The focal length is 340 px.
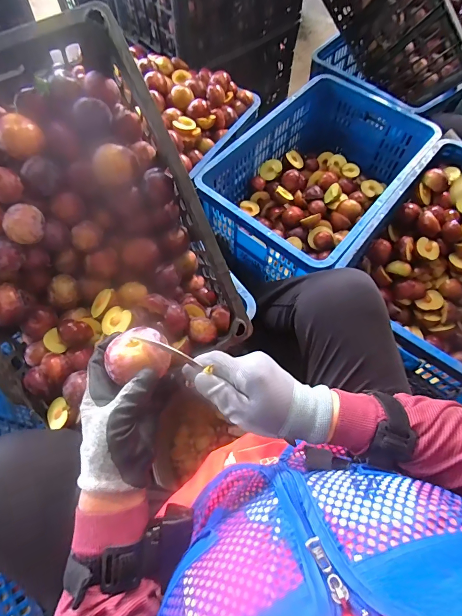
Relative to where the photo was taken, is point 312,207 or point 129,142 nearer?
point 129,142

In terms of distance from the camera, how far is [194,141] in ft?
2.54

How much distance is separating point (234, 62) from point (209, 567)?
1.16 metres

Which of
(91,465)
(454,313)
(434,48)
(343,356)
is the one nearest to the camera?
(91,465)

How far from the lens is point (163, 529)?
323mm

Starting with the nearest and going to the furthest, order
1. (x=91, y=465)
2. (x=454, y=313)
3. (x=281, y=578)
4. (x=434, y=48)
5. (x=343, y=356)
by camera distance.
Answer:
1. (x=281, y=578)
2. (x=91, y=465)
3. (x=343, y=356)
4. (x=454, y=313)
5. (x=434, y=48)

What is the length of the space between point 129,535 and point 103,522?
2.8 cm

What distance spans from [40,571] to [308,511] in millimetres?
336

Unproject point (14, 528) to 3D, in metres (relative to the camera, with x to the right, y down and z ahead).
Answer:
(-0.244, 0.249, 0.386)

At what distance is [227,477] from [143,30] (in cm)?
118.4

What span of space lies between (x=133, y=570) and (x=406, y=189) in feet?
2.70

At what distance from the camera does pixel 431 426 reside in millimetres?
317

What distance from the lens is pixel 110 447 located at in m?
0.31

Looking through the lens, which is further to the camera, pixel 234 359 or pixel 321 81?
pixel 321 81

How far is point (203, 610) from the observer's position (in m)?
0.23

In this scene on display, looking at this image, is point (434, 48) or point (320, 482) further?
point (434, 48)

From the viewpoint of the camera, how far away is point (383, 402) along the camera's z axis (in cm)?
33.7

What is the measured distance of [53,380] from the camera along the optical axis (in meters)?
0.49

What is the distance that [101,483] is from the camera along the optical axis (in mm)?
305

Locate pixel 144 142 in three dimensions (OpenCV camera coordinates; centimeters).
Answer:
(-13.1, -25.0, 52.0)

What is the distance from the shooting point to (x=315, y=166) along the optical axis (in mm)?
1008

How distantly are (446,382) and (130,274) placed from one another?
2.013 feet

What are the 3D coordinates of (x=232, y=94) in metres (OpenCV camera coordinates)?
(0.004, -0.529, 0.850)
